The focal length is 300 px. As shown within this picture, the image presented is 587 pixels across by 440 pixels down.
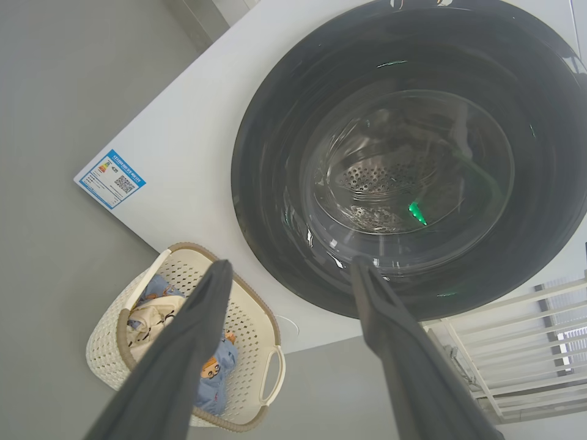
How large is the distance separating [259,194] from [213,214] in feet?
0.365

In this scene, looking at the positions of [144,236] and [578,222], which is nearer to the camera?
[578,222]

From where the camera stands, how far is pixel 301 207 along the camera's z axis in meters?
0.482

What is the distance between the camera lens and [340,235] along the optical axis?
54.5 centimetres

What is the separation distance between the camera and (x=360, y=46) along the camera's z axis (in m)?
0.317

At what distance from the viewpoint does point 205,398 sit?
48.9cm

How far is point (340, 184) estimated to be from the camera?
0.503 meters

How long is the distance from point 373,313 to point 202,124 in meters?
0.393

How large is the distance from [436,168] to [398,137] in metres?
0.081

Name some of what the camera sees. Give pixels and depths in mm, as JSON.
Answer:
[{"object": "white slatted rack", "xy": [520, 330], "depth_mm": 1654}]

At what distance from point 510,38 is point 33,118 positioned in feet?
2.293

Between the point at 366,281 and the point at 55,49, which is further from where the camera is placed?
the point at 55,49

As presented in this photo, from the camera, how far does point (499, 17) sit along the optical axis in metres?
0.290

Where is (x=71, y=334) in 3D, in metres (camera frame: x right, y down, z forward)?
(-0.316, 0.164, 0.432)

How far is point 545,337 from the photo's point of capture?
5.355ft

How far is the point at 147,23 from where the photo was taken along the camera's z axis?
34.79 inches

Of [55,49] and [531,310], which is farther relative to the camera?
[531,310]

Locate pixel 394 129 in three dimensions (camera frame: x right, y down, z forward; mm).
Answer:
(145, -130, 432)
